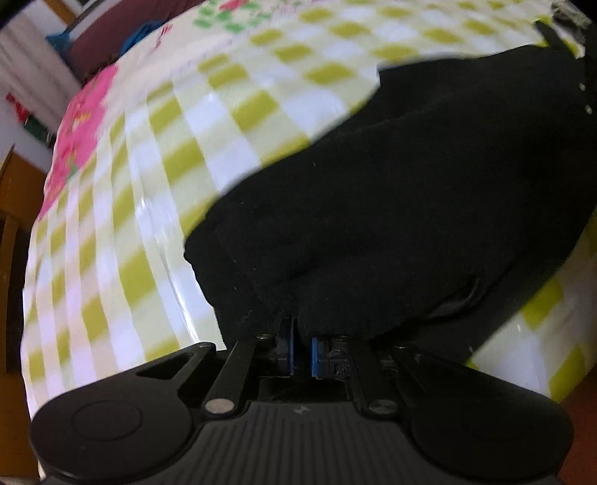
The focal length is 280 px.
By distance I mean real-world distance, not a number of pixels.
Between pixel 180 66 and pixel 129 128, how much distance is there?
19.3 centimetres

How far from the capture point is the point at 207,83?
344mm

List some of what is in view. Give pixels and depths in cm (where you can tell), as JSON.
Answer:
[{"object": "green-checked counter", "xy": [157, 179], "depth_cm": 31.3}, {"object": "pants", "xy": [410, 209]}]

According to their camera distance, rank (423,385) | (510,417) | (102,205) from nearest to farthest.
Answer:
(510,417)
(423,385)
(102,205)

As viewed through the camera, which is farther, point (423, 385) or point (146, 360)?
point (146, 360)

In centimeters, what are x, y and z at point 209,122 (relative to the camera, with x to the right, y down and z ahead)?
(-11.9, -17.7, 31.6)

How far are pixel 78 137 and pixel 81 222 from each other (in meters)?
0.41

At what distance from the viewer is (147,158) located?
0.33 metres

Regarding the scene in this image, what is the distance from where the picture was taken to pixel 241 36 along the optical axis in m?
0.42

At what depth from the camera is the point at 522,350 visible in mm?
152

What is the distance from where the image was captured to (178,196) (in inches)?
11.54

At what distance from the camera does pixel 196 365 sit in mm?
78

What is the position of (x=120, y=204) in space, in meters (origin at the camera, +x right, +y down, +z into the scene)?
(-0.253, -0.077, 0.326)

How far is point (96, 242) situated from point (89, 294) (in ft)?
0.26

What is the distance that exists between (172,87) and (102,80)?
676 millimetres

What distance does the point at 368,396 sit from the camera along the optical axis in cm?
6.2

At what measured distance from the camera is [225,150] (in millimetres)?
293

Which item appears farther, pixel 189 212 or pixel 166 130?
pixel 166 130
